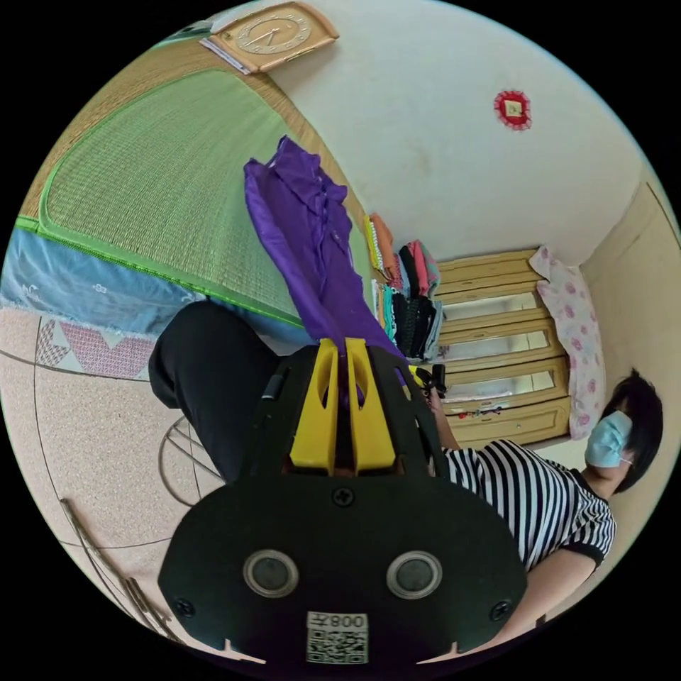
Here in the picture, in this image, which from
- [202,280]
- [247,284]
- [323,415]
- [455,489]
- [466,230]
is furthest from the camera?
[466,230]

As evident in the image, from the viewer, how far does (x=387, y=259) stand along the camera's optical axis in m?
1.13

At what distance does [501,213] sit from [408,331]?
1178mm

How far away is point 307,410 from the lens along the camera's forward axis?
0.254 ft

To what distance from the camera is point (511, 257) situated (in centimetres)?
137.9

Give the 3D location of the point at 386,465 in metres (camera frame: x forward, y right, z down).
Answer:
(0.061, 0.015, 0.041)

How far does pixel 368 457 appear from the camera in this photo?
0.06 meters

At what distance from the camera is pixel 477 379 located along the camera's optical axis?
4.841ft

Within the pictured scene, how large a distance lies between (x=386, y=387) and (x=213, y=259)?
0.937ft

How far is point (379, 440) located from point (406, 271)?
5.030 feet

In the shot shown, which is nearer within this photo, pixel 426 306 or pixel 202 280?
pixel 202 280

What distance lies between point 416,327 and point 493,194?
107.3cm

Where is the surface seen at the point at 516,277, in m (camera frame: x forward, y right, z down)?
(1.339, 1.592, -0.628)

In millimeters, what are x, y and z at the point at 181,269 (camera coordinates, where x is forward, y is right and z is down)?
(185, -199, -95)

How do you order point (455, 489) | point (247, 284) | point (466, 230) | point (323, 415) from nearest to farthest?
point (455, 489) → point (323, 415) → point (247, 284) → point (466, 230)

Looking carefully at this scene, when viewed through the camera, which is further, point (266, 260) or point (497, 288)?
point (497, 288)

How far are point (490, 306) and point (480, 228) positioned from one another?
675 mm

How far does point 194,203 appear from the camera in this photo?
195 mm

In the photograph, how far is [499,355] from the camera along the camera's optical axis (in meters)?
1.41

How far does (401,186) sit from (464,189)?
16.19 inches

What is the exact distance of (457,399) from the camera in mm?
1539

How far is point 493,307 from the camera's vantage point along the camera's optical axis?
1.45 m

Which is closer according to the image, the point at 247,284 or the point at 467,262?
the point at 247,284
